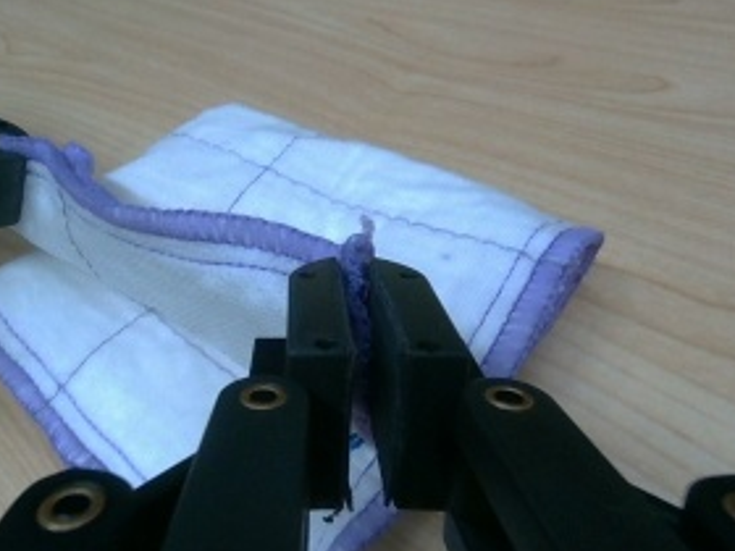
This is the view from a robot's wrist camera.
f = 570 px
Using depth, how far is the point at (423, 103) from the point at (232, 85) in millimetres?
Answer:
93
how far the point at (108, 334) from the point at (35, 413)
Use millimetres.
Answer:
29
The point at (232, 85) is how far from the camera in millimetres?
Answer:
267
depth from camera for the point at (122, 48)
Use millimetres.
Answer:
305
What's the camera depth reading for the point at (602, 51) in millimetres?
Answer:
250
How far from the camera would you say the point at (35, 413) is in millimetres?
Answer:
146
